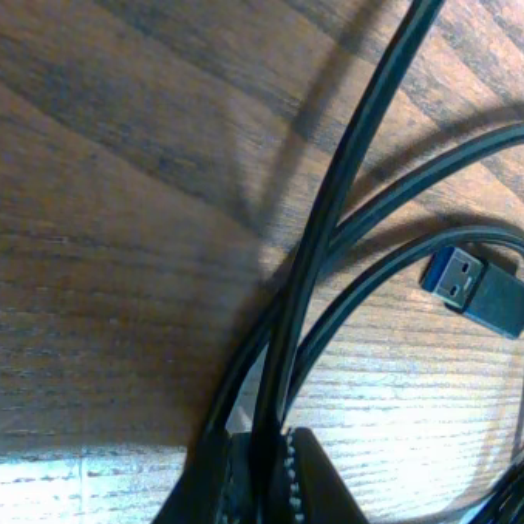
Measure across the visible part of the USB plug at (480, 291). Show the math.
Real span ~ 1.4 cm
Edges: (468, 316), (494, 265)
Apparent span = sqrt((494 - 468)**2 + (316 - 265)**2) = 57 px
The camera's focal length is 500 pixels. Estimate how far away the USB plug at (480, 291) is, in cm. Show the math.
Distance from the camera = focal length * real span / apparent span = 500 * 1.4 / 57 = 12.3 cm
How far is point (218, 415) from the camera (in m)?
0.095
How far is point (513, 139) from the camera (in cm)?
11.2
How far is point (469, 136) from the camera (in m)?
0.108
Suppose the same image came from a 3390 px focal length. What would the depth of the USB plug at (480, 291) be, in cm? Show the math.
Distance from the camera = focal length * real span / apparent span = 3390 * 1.4 / 57 = 83.3 cm
